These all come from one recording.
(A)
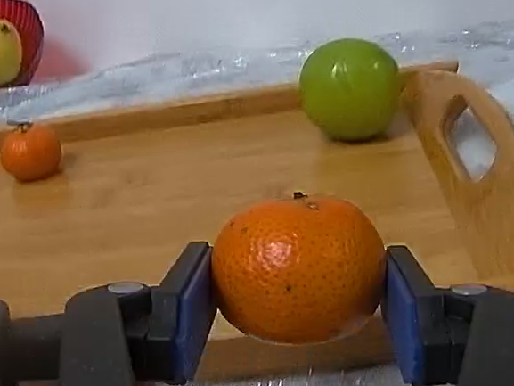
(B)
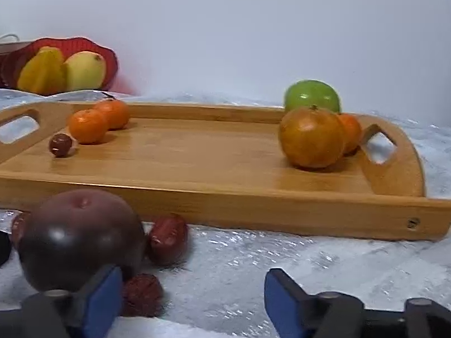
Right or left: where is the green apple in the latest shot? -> right
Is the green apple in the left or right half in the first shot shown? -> right
